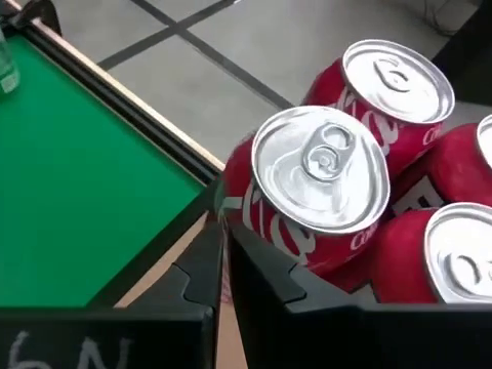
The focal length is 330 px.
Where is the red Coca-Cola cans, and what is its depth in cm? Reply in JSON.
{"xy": [322, 179], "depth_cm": 11.7}
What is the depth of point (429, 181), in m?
0.156
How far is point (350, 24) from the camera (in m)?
2.149
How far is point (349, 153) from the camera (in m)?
0.122
